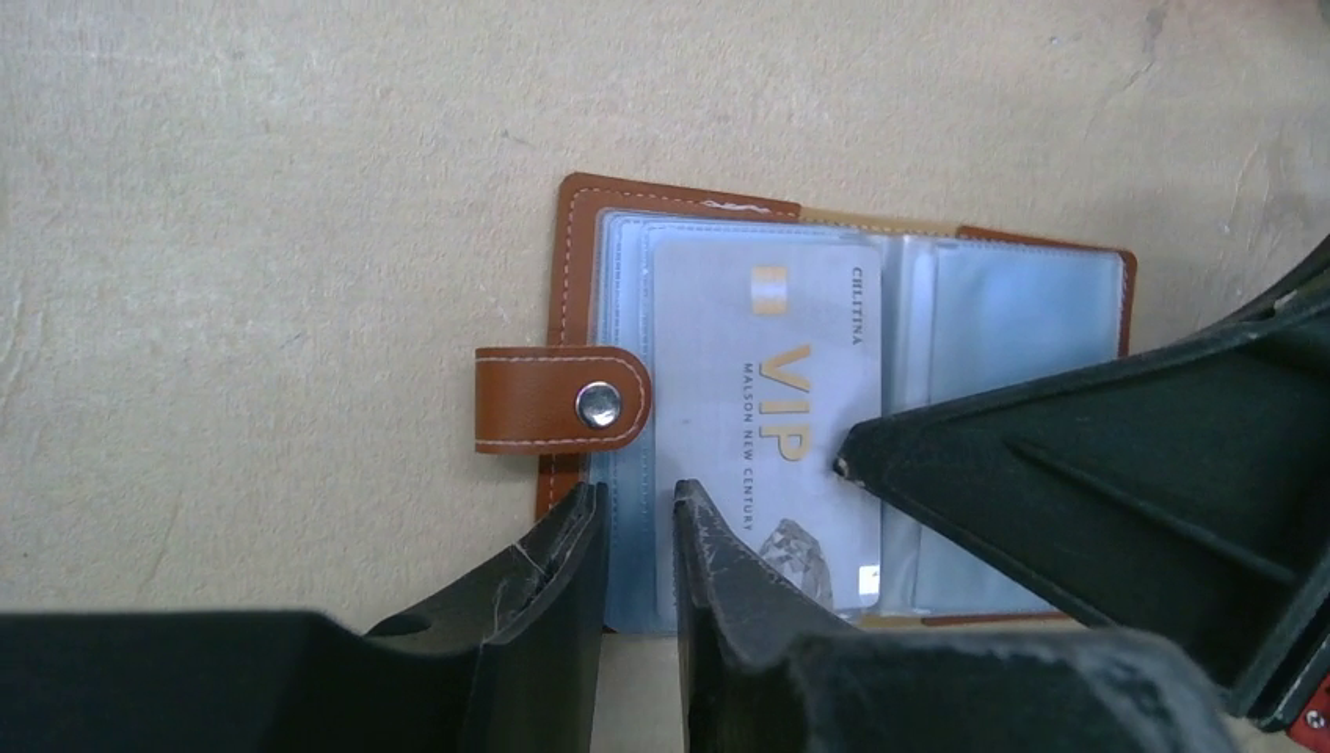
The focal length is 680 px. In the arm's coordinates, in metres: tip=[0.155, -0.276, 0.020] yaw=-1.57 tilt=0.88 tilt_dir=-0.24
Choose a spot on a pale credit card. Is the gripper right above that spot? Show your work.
Pale credit card: at (769, 306)
Where the gripper would land: (638, 496)
Offset right in the picture ≈ 0.029 m
Offset up in the picture ≈ 0.043 m
Picture right, in the arm's axes = (cos(yaw), sin(yaw)) = (cos(-1.57), sin(-1.57)) = (0.001, -1.000)
Picture up, in the arm's axes = (-sin(yaw), cos(yaw)) = (1.000, 0.001)
Move = offset right × picture right + offset up × picture up = 0.029 × (0.001, -1.000) + 0.043 × (1.000, 0.001) = (0.043, -0.029) m
New position = tip + move = (0.155, -0.276) + (0.043, -0.029) = (0.198, -0.305) m
Distance to move = √(0.043² + (-0.029)²) = 0.052 m
Lined up (within 0.02 m)? 0.052 ≥ 0.02, so no
